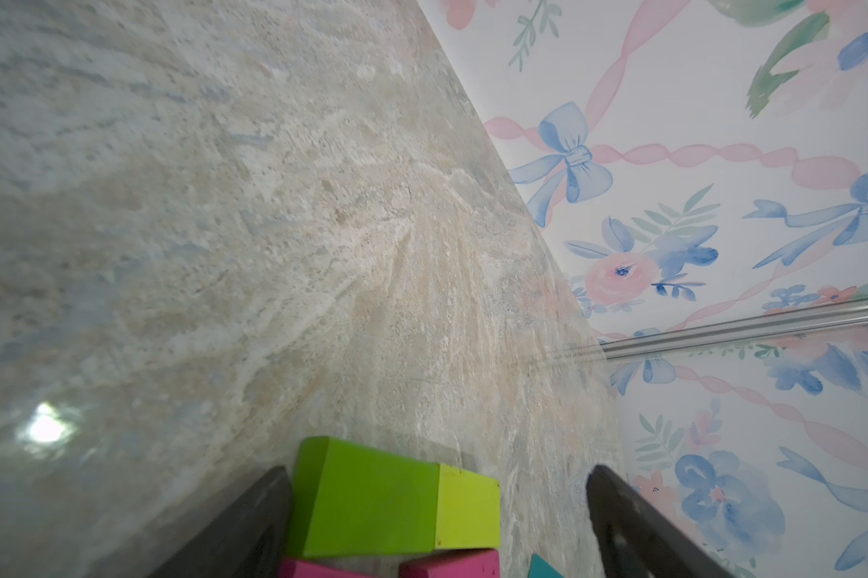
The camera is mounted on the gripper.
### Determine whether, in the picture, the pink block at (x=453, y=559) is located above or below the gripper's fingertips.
Below

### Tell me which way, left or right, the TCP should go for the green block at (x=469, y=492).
Right

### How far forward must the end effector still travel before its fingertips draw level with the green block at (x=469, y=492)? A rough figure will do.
0.04 m

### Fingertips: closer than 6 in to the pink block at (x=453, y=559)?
Yes

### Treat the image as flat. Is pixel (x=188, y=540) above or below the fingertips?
Below

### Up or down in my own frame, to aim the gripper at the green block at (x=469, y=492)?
Down

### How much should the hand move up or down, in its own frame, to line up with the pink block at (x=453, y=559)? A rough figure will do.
0.07 m down

